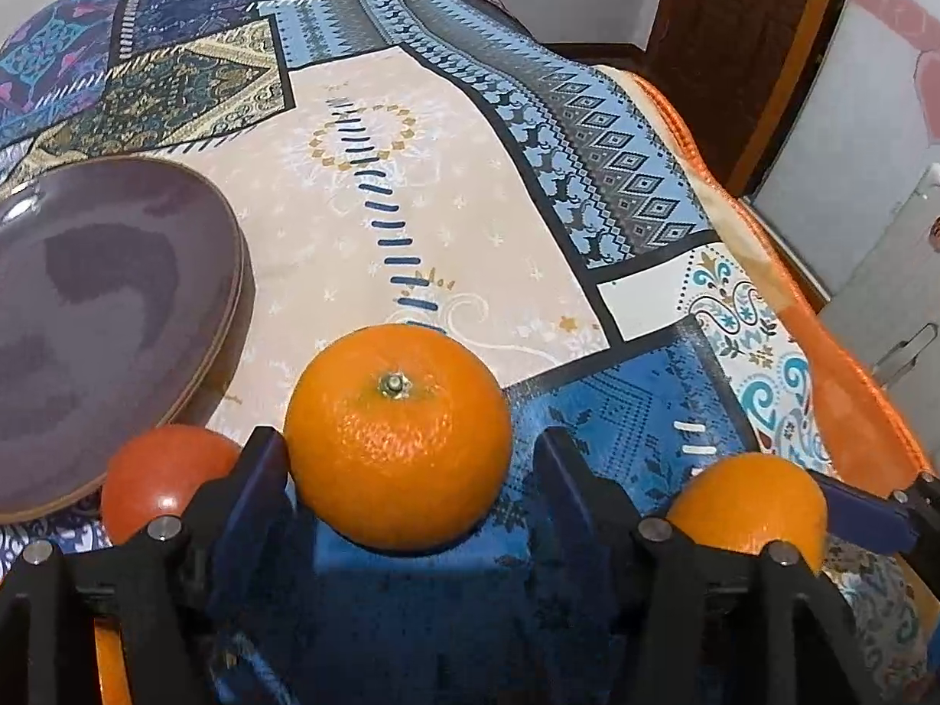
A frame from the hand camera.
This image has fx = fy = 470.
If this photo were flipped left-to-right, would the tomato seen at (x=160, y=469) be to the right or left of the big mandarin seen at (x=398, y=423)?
Right.

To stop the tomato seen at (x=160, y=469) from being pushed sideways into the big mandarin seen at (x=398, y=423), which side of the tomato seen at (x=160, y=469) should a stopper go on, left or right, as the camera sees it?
Right.

